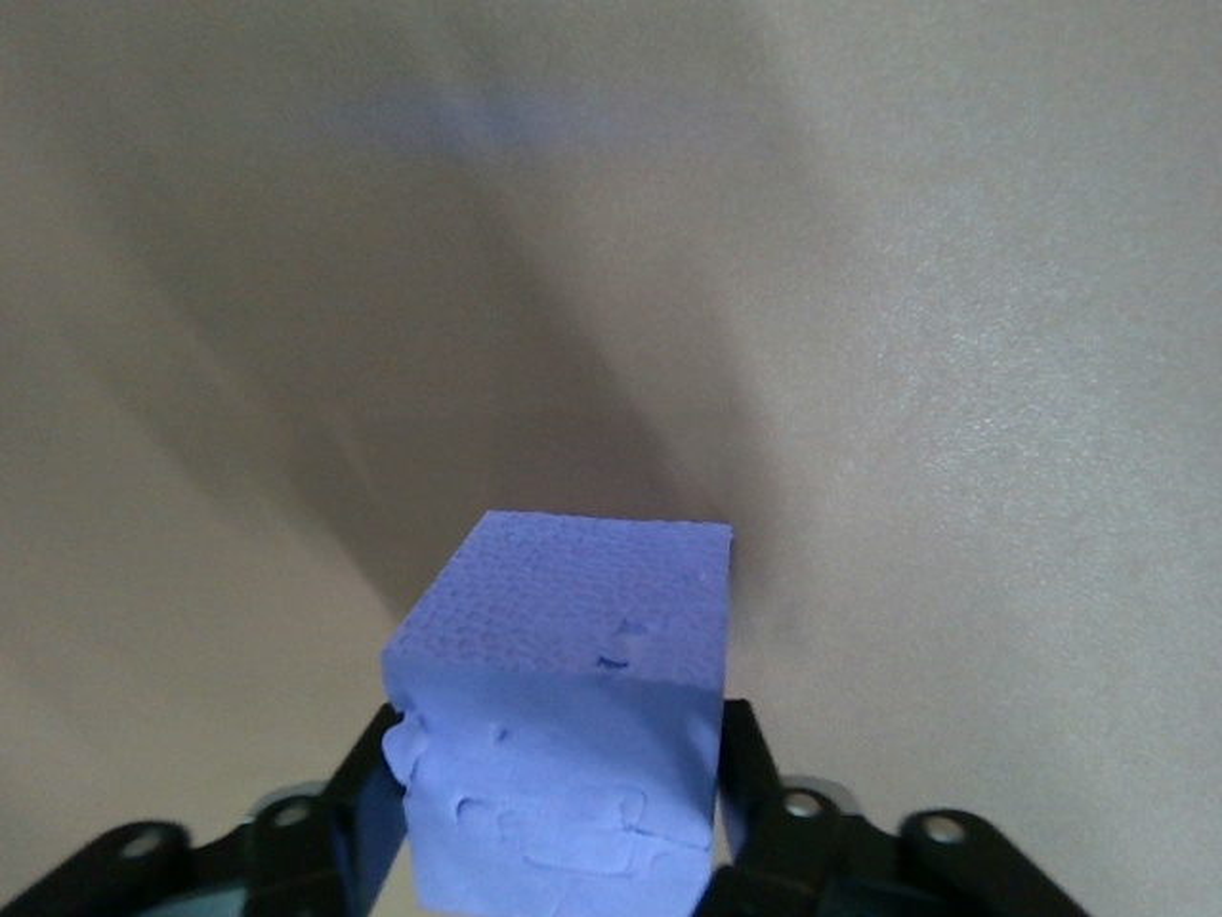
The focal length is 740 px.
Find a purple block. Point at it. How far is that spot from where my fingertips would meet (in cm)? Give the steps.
Where the fingertips would meet: pixel (566, 730), depth ≈ 16.4 cm
Purple block: pixel (554, 673), depth ≈ 11.9 cm
Forward = object depth − fingertip depth = 11.9 − 16.4 = -4.5 cm
Right of the fingertips ≈ 0.1 cm
Down from the fingertips ≈ -2.6 cm
Distance = √(forward² + right² + down²) = √((-4.5)² + 0.1² + (-2.6)²) = 5.2 cm
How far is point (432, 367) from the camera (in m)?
0.17
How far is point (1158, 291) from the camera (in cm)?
14.0
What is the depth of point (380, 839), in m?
0.13
